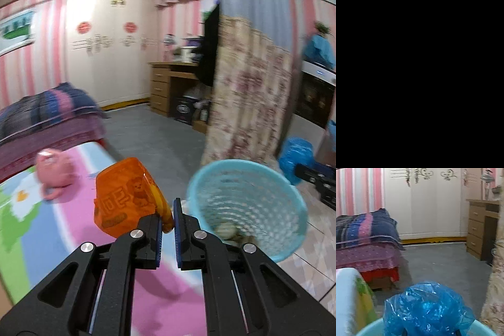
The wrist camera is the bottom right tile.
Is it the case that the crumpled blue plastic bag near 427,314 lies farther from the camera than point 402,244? no
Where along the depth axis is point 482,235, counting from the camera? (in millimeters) 1869
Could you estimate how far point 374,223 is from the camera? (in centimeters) 123.7
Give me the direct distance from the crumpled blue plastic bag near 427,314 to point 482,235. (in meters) 1.927
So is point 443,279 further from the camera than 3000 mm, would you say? no
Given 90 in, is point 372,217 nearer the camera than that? yes
